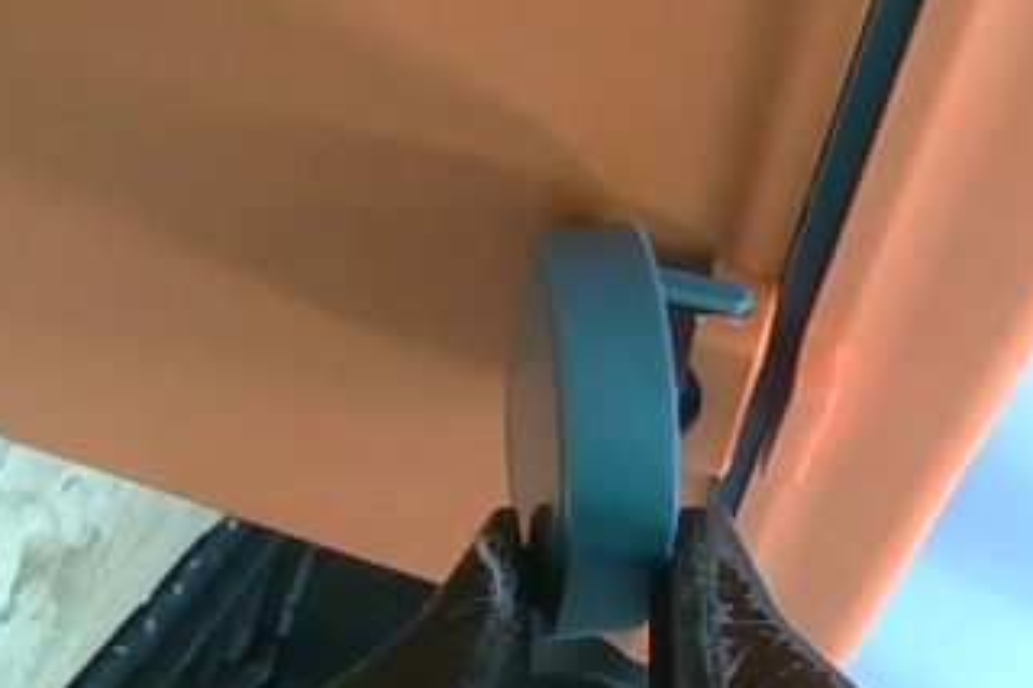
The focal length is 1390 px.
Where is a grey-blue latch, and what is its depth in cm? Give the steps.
Location: (592, 340)
Opposite edges: (539, 591), (651, 250)
Span in pixels = √((651 - 539)² + (591 - 250)²) = 359 px
Actual span ≈ 3.3 cm
Distance = focal length · actual span / span in pixels = 1390 · 3.3 / 359 = 12.8 cm
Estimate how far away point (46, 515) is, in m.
0.286
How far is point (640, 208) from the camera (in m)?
0.141
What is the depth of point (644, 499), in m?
0.123
